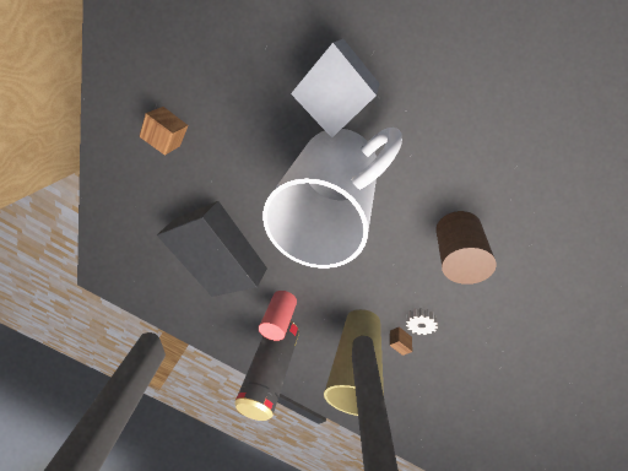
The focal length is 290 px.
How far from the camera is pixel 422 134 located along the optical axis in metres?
0.25

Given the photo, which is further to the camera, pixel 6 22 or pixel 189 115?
pixel 6 22

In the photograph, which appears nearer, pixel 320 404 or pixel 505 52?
pixel 505 52

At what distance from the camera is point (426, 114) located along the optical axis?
24.3 centimetres

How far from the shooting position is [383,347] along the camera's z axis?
0.45 m

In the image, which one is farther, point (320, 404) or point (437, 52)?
point (320, 404)

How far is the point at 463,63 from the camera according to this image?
0.712ft

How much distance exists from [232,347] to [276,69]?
495 mm

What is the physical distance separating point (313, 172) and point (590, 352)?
42.2 cm

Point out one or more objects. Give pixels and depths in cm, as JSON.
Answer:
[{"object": "mug", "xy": [323, 211], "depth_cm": 28.8}, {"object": "gear", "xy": [421, 321], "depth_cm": 37.6}, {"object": "box", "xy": [214, 250], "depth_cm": 35.1}, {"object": "cube", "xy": [336, 87], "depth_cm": 20.7}, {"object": "cylinder", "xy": [464, 248], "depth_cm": 24.4}, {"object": "cup", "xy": [342, 362], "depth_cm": 34.3}]

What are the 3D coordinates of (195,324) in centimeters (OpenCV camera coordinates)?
(-22.2, 16.7, 54.3)

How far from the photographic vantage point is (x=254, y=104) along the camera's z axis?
273 mm

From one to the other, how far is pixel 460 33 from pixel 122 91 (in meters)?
0.31

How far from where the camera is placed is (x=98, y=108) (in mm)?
315

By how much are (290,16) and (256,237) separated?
0.23 metres

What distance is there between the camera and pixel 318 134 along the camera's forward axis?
0.892 feet

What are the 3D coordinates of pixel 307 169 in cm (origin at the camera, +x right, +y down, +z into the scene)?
(-0.5, -4.5, 19.7)

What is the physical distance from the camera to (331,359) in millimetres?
505
